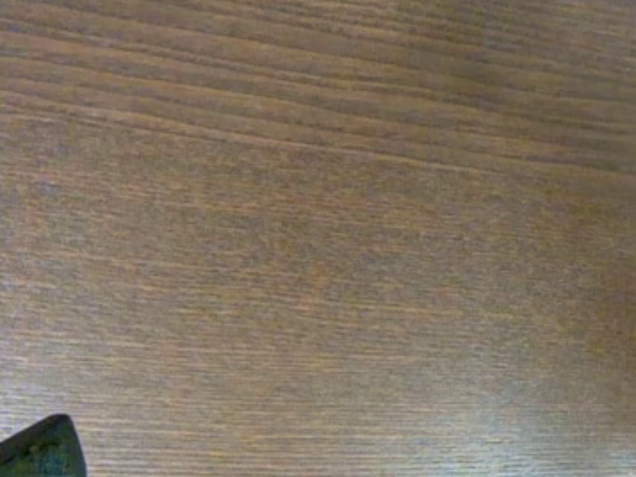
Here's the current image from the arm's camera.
Operator: How far apart, point to point, are the spot at (98, 305) and the spot at (350, 155), in centimeters? Tell me briefly.
Robot: The spot at (98, 305) and the spot at (350, 155) are 10.1 centimeters apart.
Operator: At what distance from the camera does the spot at (95, 86) appear, in centimeters? Tell me briefly.
Robot: Relative to the camera, the spot at (95, 86) sits at a depth of 19.9 centimeters.
Operator: How far from the spot at (95, 86) is the spot at (396, 451), in centimeters? Tell me briefly.
Robot: The estimated distance from the spot at (95, 86) to the spot at (396, 451) is 16.7 centimeters.
Operator: From this vantage point, how far off is the spot at (98, 305), in centimeters? Tell me briefly.
Robot: In this image, the depth of the spot at (98, 305) is roughly 20.5 centimeters.
